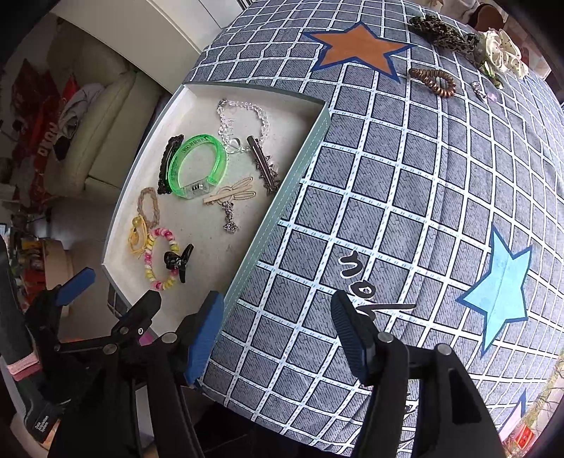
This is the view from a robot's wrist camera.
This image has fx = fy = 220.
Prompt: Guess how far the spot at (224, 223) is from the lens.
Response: Approx. 8.4 in

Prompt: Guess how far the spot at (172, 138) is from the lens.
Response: Approx. 9.6 in

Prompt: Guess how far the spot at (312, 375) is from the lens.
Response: Approx. 7.1 in

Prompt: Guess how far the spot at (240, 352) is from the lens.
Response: Approx. 8.0 in

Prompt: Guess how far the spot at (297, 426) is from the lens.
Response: Approx. 7.0 in

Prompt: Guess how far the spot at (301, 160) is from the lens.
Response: Approx. 6.7 in

